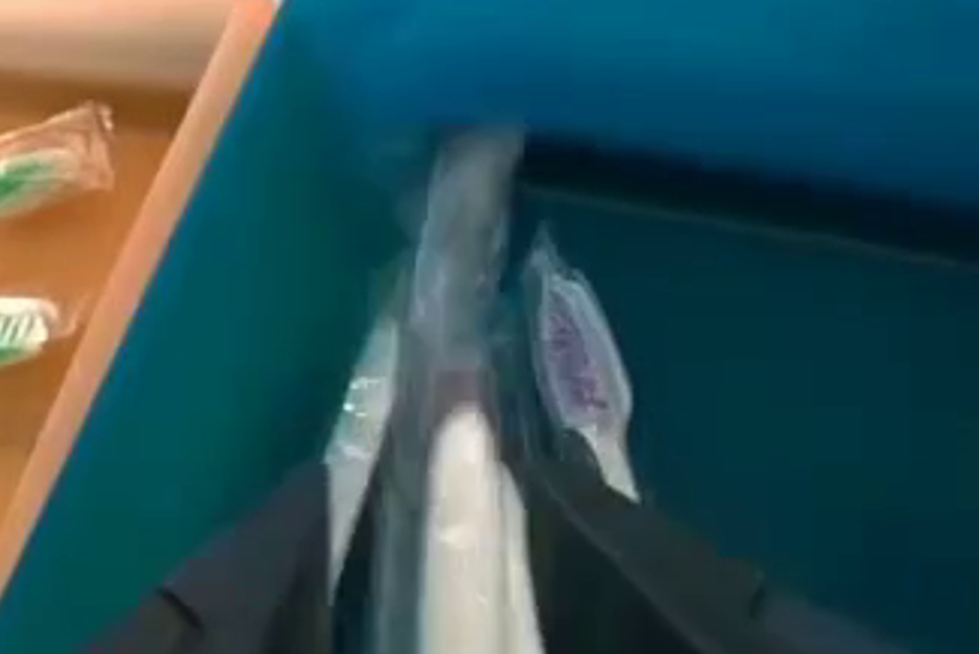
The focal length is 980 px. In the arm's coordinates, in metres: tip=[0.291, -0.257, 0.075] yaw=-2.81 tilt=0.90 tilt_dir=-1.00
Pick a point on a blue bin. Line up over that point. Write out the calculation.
Blue bin: at (935, 360)
Where the gripper would land: (517, 602)
Offset right in the image ≈ 0.077 m
Offset up in the image ≈ 0.044 m
Image right, in the arm's axes = (cos(yaw), sin(yaw)) = (cos(-2.81), sin(-2.81)) = (-0.946, -0.326)
Image up, in the arm's axes = (-sin(yaw), cos(yaw)) = (0.326, -0.946)
Move = offset right × image right + offset up × image up = 0.077 × (-0.946, -0.326) + 0.044 × (0.326, -0.946) = (-0.058, -0.067) m
Goal = tip + move = (0.291, -0.257) + (-0.058, -0.067) = (0.233, -0.324) m
Length of the move = √((-0.058)² + (-0.067)²) = 0.089 m
Lined up already (within 0.02 m)? 0.089 ≥ 0.02, so no
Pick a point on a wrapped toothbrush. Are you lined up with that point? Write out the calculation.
Wrapped toothbrush: at (459, 510)
Where the gripper would land: (517, 602)
Offset right in the image ≈ -0.008 m
Offset up in the image ≈ 0.017 m
Image right, in the arm's axes = (cos(yaw), sin(yaw)) = (cos(-2.81), sin(-2.81)) = (-0.946, -0.326)
Image up, in the arm's axes = (-sin(yaw), cos(yaw)) = (0.326, -0.946)
Move = offset right × image right + offset up × image up = -0.008 × (-0.946, -0.326) + 0.017 × (0.326, -0.946) = (0.013, -0.013) m
Goal = tip + move = (0.291, -0.257) + (0.013, -0.013) = (0.304, -0.270) m
Length of the move = √(0.013² + (-0.013)²) = 0.018 m
Lined up (within 0.02 m)? 0.018 < 0.02, so yes
